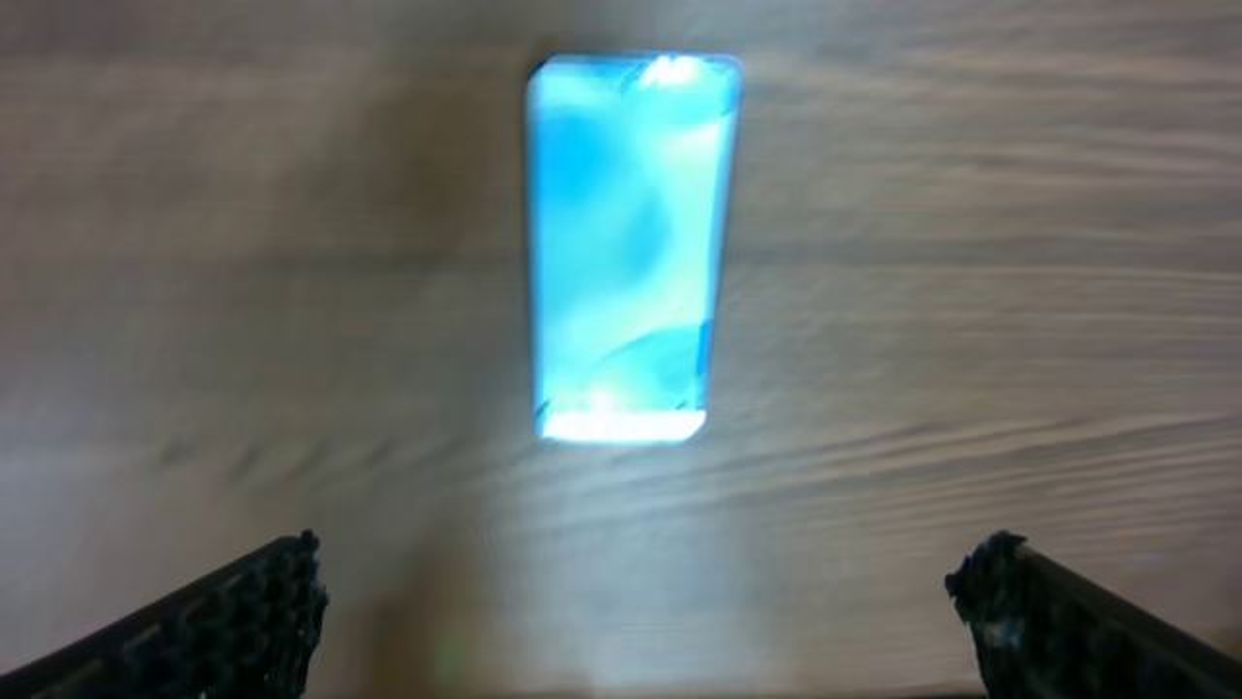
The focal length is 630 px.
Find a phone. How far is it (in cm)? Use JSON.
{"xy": [631, 115], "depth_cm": 22.8}
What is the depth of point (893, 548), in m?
0.339
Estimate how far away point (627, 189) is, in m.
0.239
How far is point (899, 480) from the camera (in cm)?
31.8
